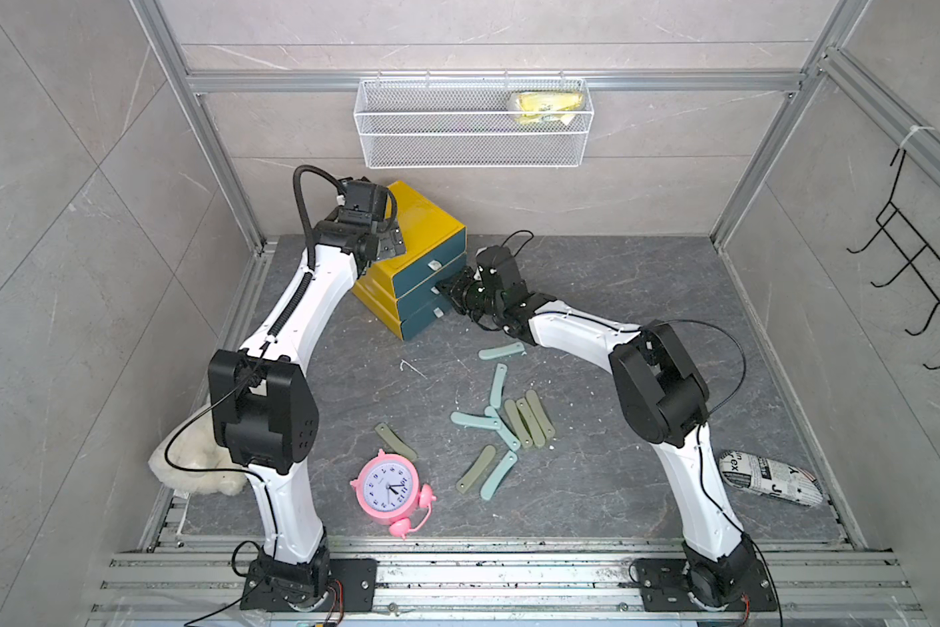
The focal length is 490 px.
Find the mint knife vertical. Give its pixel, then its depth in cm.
(497, 389), 96.2 cm
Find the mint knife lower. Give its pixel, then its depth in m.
(489, 488), 0.844 m
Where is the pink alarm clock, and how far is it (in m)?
(389, 487), 0.822 m
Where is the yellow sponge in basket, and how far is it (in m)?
(533, 107), 0.865 m
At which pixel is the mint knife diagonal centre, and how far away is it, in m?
(508, 439), 0.898 m
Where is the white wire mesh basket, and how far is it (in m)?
(508, 122), 0.912 m
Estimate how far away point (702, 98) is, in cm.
98.4
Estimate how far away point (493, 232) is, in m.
1.266
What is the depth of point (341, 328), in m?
1.065
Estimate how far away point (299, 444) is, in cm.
51.8
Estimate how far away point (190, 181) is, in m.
0.995
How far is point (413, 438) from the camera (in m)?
0.904
